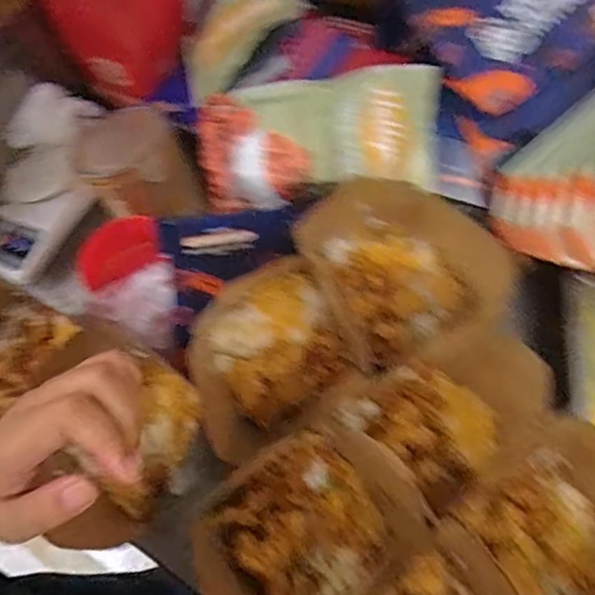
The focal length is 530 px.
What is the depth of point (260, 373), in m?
0.391
